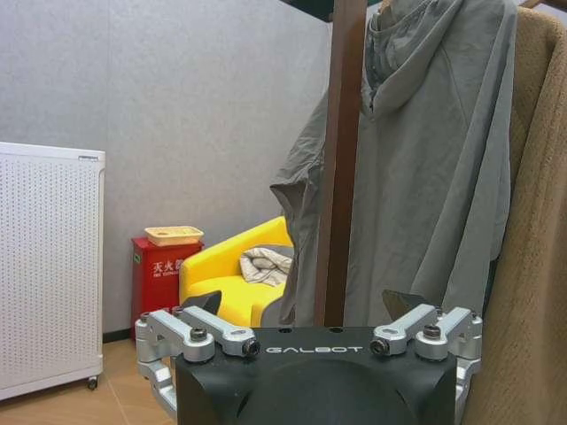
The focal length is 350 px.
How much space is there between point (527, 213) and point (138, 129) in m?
1.71

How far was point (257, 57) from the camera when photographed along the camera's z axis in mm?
2092

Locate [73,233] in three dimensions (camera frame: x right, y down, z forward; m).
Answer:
(-0.769, 0.062, 1.261)

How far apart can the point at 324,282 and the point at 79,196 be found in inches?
43.67

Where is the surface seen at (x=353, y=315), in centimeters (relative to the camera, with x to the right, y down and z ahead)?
(10.7, 15.7, 54.9)

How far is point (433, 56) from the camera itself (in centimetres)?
42.7

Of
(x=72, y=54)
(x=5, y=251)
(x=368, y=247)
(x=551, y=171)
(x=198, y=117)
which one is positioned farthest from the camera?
(x=198, y=117)

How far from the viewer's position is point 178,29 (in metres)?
1.78

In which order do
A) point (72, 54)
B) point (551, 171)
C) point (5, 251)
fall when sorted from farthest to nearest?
point (72, 54), point (5, 251), point (551, 171)

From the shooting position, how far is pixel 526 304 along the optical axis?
1.164 feet

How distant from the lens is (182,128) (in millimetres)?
1839

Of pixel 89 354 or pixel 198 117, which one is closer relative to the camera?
pixel 89 354

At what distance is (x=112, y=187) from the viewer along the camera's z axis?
5.405ft

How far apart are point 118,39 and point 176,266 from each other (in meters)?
1.10

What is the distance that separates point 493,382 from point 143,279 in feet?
4.91

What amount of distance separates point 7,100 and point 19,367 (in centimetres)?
105.1

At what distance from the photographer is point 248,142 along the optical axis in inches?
83.00

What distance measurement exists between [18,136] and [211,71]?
97.2cm

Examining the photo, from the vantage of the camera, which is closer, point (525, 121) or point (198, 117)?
point (525, 121)

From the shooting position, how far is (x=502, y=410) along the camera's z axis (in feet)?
1.19

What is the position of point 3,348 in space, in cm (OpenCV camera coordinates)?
(-99.5, 46.7, 121.8)

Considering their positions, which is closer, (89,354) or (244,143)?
(89,354)

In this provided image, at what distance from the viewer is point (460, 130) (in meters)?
0.40
